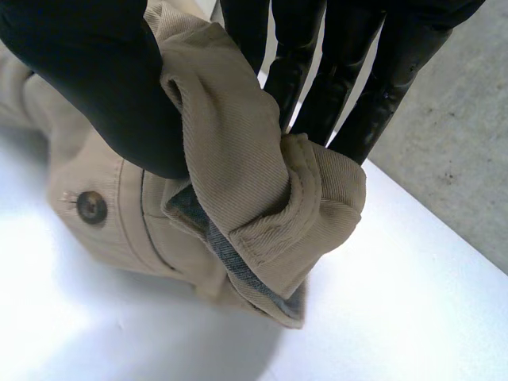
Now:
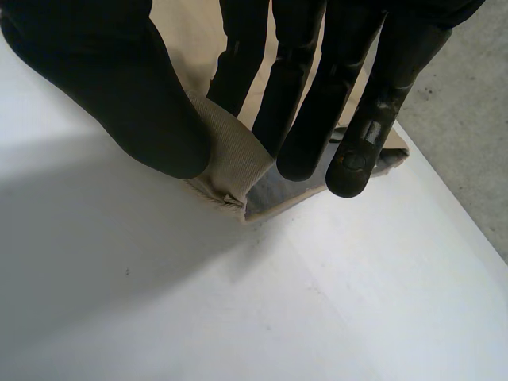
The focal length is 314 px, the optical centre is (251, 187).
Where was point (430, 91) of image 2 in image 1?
[451, 176]
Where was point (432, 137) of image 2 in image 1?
[467, 219]
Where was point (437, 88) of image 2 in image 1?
[457, 172]
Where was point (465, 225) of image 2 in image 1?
out of view
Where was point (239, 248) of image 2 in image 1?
out of view
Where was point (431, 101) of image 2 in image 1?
[454, 185]
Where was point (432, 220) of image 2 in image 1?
[478, 326]
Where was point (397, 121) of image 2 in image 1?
[425, 208]
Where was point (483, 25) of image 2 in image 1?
[483, 112]
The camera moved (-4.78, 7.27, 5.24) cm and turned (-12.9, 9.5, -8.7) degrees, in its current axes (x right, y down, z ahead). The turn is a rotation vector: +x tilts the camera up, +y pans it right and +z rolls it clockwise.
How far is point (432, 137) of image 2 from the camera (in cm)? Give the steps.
In image 1: (467, 219)
Lens distortion: small
Corrected for the turn = (467, 219) rotated by (12.9, -9.5, 8.7) degrees = (395, 174)
Disparity in x = 395 - 432 = -37 px
Pixels from centre = 395 - 251 = 144 px
Depth = (focal length · move right - pixels from centre · move ahead) / disparity = (314 · (-4.78) - 144 · 5.24) / (-37) = (-1500.92 - 754.56) / (-37) = -2255.48 / (-37) = 61.0 cm
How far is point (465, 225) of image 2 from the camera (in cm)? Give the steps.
In image 1: out of view, so can't triangulate
Depth ≈ 53.5 cm
